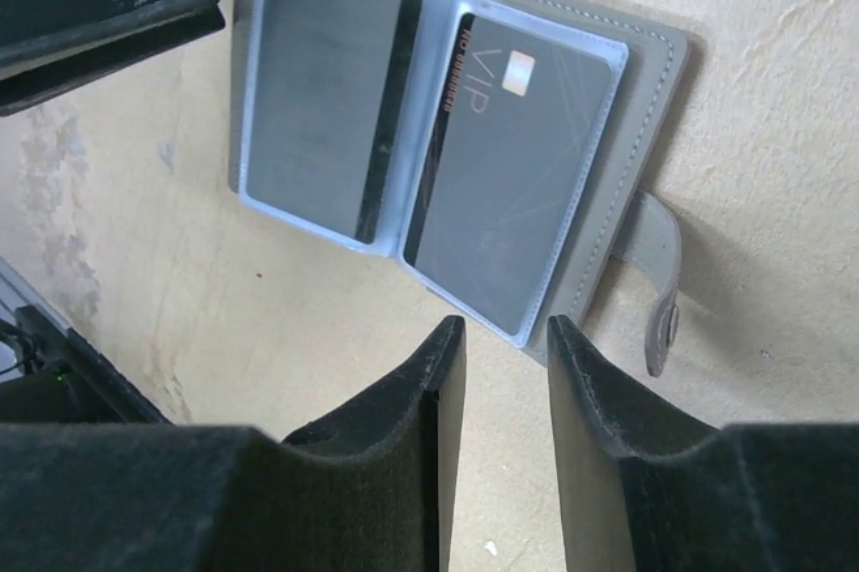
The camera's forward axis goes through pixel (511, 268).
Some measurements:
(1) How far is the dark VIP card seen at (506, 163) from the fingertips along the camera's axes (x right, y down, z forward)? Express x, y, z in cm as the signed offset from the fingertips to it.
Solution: (0.0, -4.7, 2.5)
